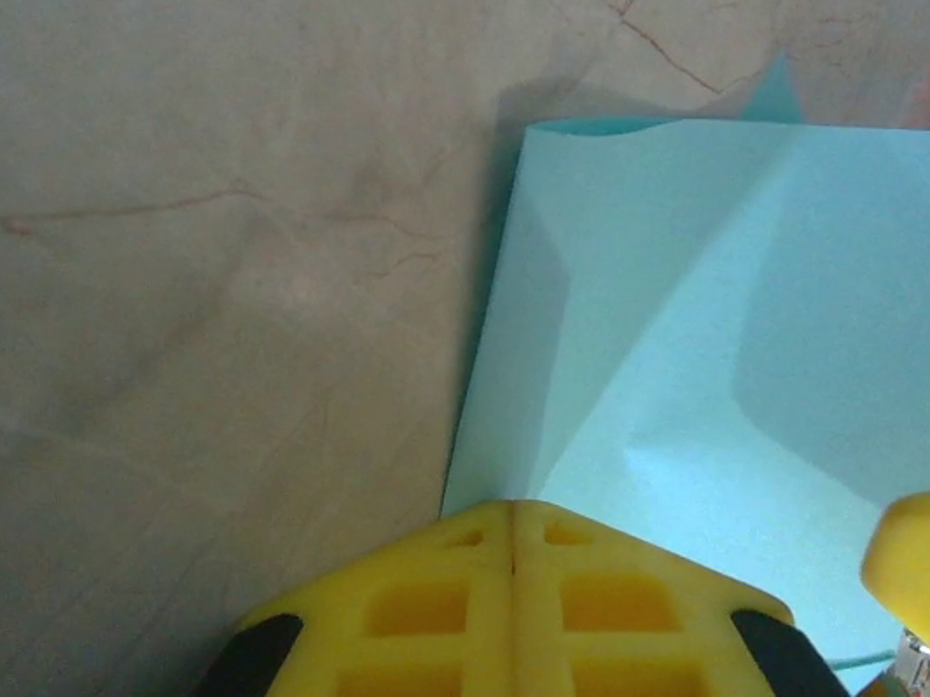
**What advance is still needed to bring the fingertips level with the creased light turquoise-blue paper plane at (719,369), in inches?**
0.8 inches

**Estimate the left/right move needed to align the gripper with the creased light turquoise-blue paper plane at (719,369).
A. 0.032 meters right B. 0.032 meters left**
A.

